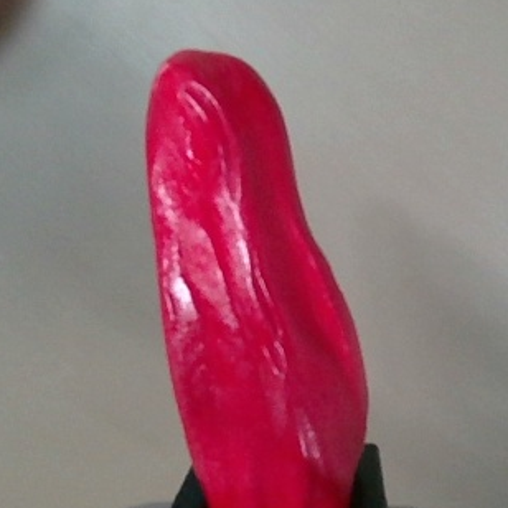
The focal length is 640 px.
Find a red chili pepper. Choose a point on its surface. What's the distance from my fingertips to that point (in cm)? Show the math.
Where the fingertips would meet: at (288, 504), depth ≈ 16.4 cm
Red chili pepper: at (266, 366), depth ≈ 11.1 cm
Forward = object depth − fingertip depth = 11.1 − 16.4 = -5.3 cm
Right of the fingertips ≈ 0.0 cm
Down from the fingertips ≈ -4.4 cm
Total distance = √(forward² + right² + down²) = √((-5.3)² + 0.0² + (-4.4)²) = 6.9 cm
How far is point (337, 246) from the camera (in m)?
0.31
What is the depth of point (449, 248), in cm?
30.7
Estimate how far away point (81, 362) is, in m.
0.33
